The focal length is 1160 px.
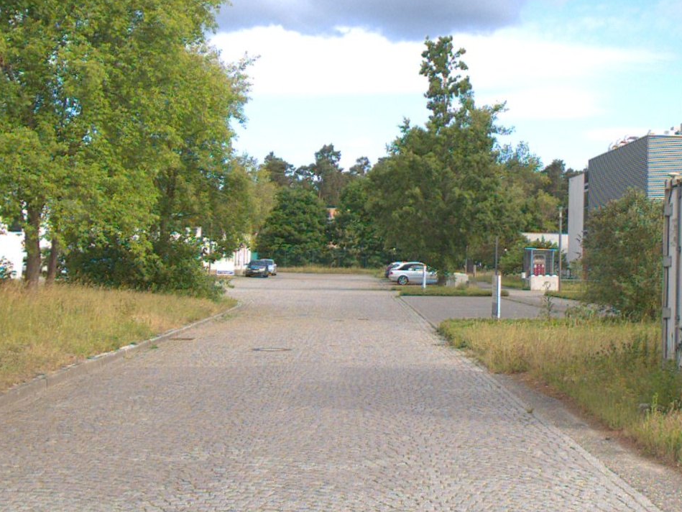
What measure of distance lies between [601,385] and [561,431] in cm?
194

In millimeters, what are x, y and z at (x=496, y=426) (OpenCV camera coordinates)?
(1453, 1513, 10773)

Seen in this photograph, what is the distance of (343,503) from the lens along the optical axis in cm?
727

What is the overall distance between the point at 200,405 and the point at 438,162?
52.2 meters

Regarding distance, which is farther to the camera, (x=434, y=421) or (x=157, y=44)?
(x=157, y=44)

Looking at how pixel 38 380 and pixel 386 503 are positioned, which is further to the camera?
pixel 38 380

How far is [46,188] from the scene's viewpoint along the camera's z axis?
85.4ft

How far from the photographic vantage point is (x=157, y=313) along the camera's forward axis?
26.7 metres

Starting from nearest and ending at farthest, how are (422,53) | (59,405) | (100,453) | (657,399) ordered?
1. (100,453)
2. (657,399)
3. (59,405)
4. (422,53)

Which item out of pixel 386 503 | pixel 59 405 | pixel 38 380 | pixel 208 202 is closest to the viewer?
pixel 386 503

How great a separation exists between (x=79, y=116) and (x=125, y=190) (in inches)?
96.6

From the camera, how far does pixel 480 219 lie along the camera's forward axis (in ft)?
210

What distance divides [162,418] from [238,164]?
2582cm

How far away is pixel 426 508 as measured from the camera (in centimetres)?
712

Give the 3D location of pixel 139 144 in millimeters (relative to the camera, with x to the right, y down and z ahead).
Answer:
(-5648, -2971, 32970)

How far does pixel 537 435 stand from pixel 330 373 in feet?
18.9

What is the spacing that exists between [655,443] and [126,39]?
70.4 feet

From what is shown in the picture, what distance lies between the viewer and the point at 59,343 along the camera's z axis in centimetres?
1744

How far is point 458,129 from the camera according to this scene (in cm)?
6460

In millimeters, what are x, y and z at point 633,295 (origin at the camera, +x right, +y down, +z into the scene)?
(6824, 893, 26761)

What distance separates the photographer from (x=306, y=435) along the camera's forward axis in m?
10.2

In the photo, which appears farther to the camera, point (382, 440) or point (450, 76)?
point (450, 76)

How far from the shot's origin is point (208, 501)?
740 cm
